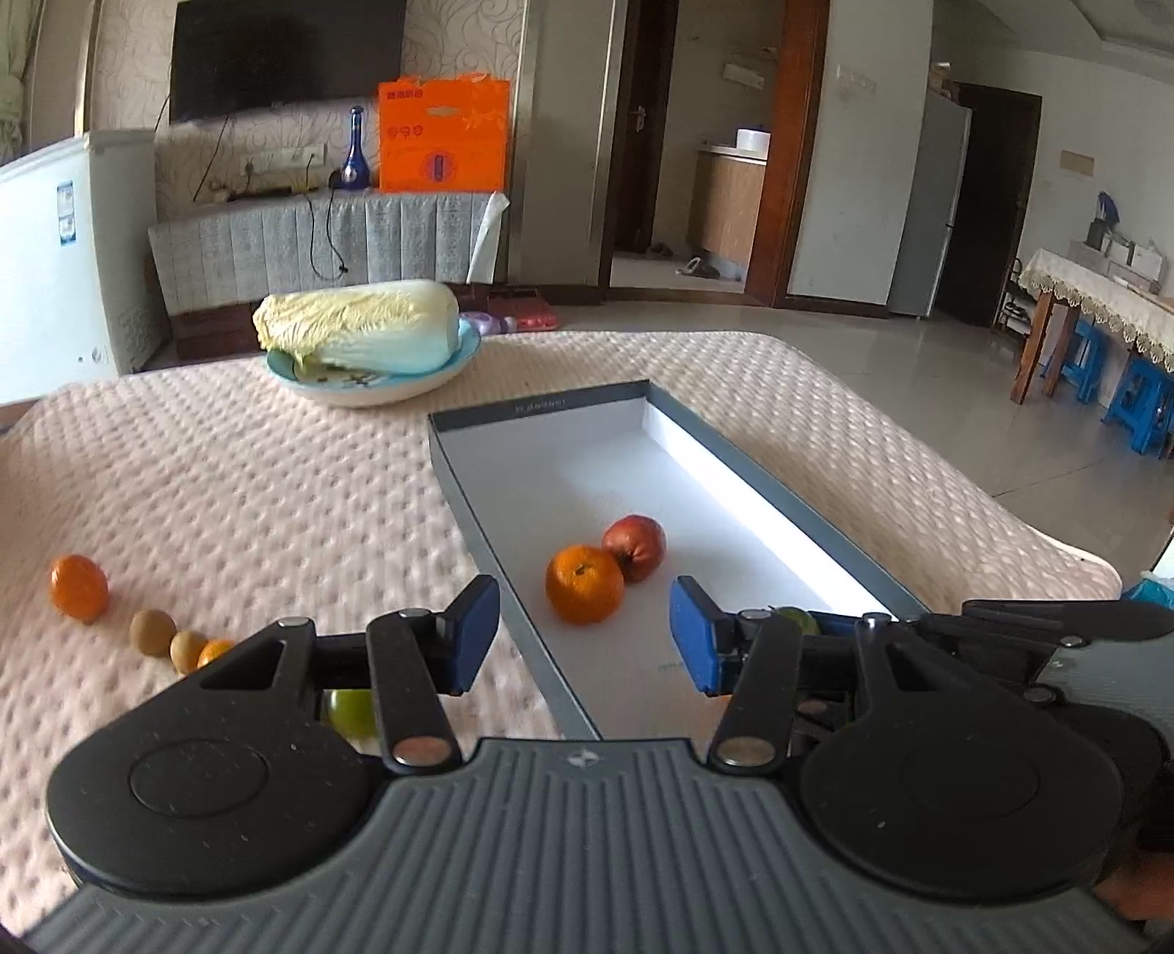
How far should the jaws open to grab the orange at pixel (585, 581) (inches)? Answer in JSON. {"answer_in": 1.5}
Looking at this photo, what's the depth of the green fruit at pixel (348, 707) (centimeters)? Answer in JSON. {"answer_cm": 18.7}
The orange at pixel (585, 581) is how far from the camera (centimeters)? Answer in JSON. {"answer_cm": 25.0}
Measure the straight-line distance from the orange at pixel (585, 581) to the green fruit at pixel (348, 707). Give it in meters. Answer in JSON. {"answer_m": 0.120}
